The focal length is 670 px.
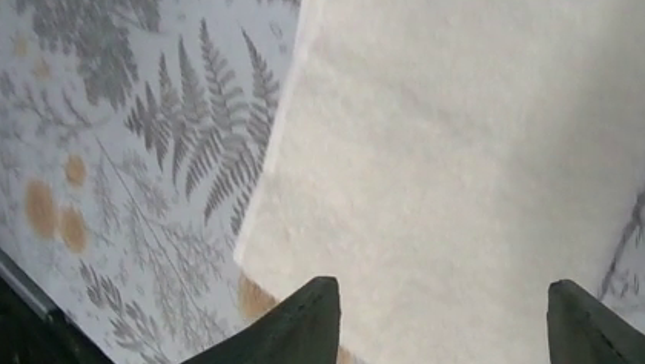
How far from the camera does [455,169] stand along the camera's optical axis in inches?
9.76

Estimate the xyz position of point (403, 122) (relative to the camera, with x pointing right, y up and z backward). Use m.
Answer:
(0.032, 0.023, -0.262)

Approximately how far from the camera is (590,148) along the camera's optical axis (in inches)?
8.31

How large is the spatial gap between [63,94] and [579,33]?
33.3cm

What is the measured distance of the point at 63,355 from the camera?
466 millimetres

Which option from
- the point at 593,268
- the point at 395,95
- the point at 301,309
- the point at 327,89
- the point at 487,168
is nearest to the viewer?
the point at 301,309

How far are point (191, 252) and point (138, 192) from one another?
52mm

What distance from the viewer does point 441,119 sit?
0.249 metres

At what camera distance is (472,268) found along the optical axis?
0.823ft

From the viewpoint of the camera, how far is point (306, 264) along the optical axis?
0.303 meters

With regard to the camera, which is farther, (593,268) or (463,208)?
(463,208)

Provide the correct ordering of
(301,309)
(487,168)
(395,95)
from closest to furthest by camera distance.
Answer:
(301,309) → (487,168) → (395,95)

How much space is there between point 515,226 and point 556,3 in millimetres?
79

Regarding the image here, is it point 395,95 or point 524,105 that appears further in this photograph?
point 395,95

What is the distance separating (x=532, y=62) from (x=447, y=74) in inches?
1.36

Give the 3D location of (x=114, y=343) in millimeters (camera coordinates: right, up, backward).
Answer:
(-126, -101, -437)

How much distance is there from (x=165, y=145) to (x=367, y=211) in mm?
143

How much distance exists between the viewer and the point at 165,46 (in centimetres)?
36.9

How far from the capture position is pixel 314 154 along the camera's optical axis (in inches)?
11.52

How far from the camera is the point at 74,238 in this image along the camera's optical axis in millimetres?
455

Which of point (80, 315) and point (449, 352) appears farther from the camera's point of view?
point (80, 315)

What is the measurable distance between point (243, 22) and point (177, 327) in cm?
17.5

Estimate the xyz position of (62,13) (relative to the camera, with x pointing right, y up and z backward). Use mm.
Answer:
(-151, 100, -433)
